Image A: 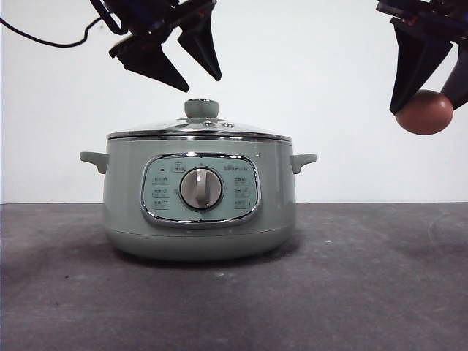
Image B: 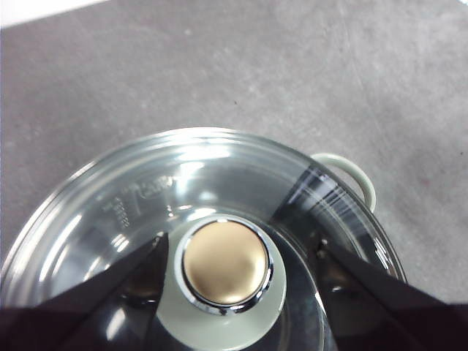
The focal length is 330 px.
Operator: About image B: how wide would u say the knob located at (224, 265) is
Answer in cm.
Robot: 3.8
